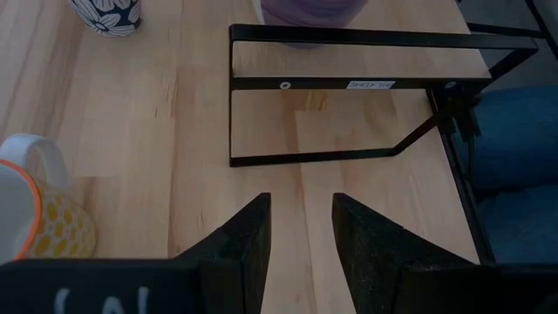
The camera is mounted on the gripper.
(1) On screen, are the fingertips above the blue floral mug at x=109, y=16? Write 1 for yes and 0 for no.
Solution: 0.
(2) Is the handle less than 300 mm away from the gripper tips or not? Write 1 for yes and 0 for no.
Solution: 1
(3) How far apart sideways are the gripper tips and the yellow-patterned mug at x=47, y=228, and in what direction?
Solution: 154 mm left to line up with the yellow-patterned mug at x=47, y=228.
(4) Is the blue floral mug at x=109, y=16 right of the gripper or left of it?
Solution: Going by the photo, left.
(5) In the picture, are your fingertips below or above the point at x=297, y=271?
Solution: The fingertips appear above the point at x=297, y=271 in the picture.
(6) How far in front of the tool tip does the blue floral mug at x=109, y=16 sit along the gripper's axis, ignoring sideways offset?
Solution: Approximately 247 mm.
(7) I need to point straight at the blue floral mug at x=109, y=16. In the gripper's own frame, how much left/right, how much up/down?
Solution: To center the blue floral mug at x=109, y=16 on the tool axis, the gripper moves 201 mm left and 100 mm up.
